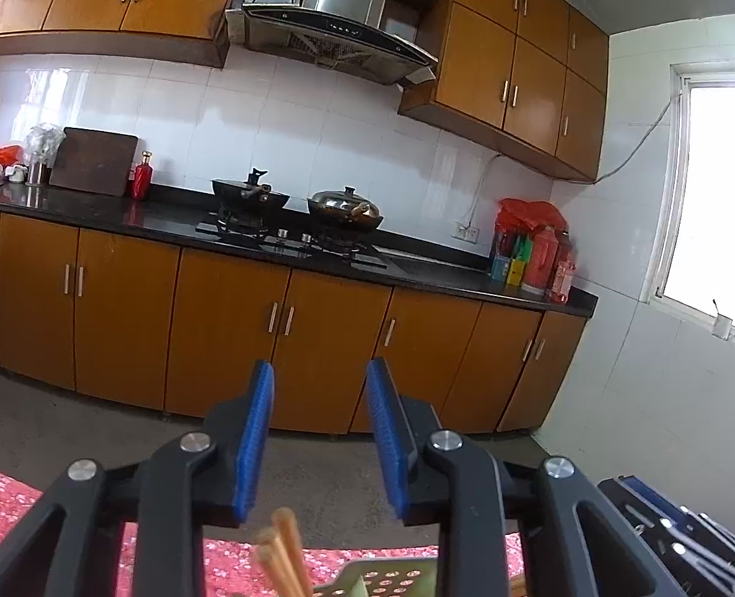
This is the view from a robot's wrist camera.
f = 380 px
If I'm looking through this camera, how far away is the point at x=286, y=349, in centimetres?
136.2 cm
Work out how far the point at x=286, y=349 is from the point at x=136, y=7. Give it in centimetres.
149.4 cm
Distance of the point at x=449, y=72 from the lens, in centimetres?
141.7 cm
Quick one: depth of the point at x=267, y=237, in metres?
1.372 m
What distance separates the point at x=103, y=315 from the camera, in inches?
43.8 in
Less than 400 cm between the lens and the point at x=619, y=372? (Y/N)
Y
